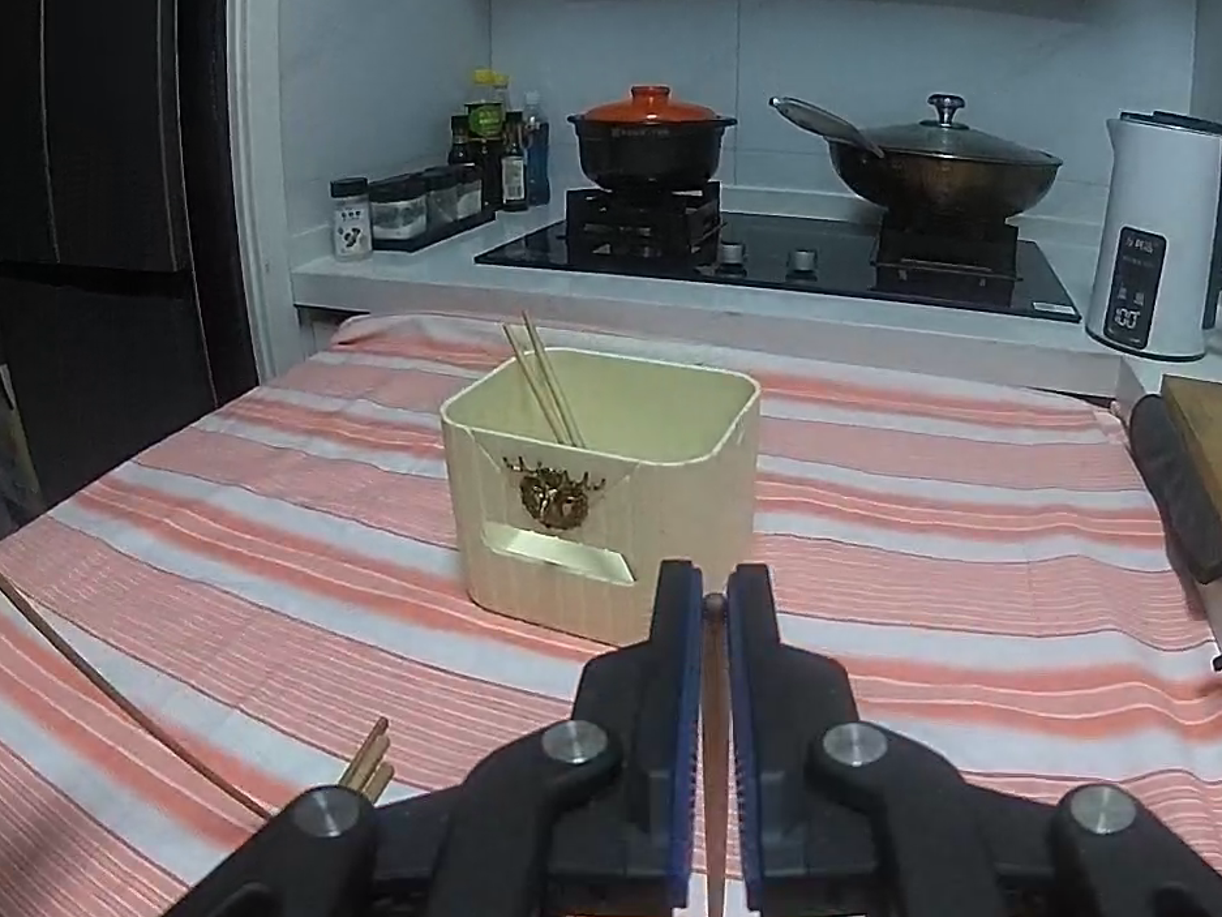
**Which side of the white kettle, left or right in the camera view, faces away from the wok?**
right

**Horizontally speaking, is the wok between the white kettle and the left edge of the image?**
yes

